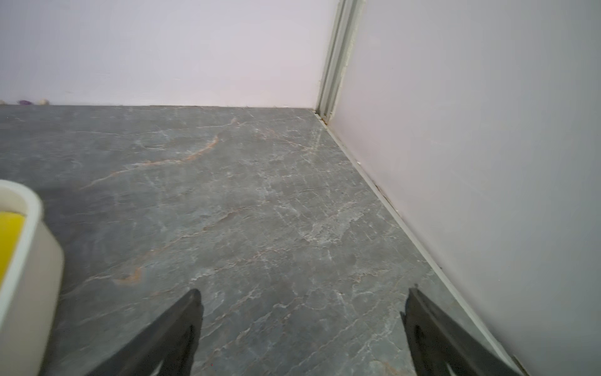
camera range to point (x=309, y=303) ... 20 cm.
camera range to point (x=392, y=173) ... 36 cm.
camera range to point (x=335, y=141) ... 43 cm.
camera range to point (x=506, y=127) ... 23 cm.
